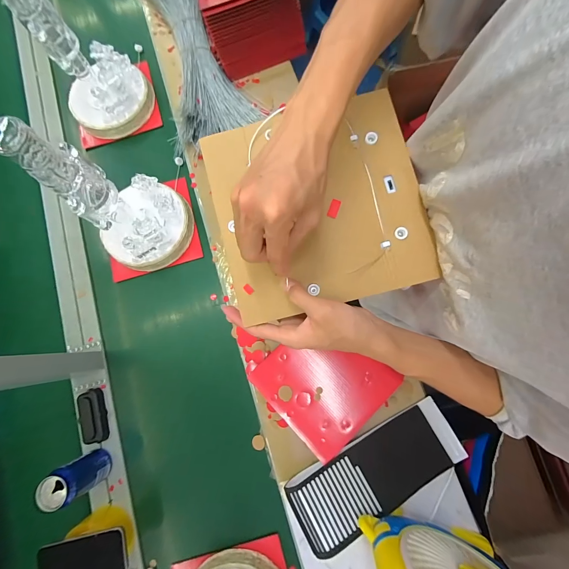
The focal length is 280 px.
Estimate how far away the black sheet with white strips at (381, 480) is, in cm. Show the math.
Endpoints: (298, 526), (440, 439)
True size ~ 32.2 cm
Size in pixels = sqrt((440 - 298)**2 + (526 - 439)**2) = 167 px
Distance from the camera = focal length * true size / size in pixels = 280 * 32.2 / 167 = 54.0 cm
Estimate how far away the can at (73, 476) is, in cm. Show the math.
Endpoints: (35, 504), (111, 456)
True size ~ 16.8 cm
Size in pixels = sqrt((111 - 35)**2 + (504 - 456)**2) = 90 px
Distance from the camera = focal length * true size / size in pixels = 280 * 16.8 / 90 = 52.3 cm
